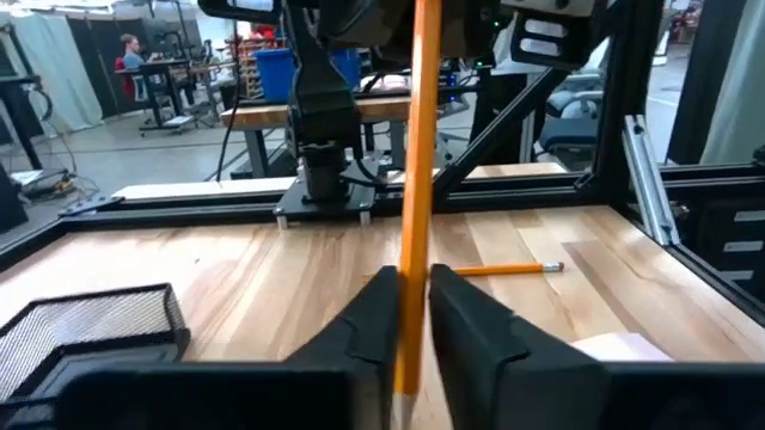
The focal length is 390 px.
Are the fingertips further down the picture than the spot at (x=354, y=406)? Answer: No.
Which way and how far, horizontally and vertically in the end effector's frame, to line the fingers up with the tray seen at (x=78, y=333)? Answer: The gripper should go 24.9 centimeters left and 13.1 centimeters down.
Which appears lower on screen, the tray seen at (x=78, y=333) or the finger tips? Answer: The tray seen at (x=78, y=333) is lower in the image.
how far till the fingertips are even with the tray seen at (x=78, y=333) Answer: 15.2 centimeters.
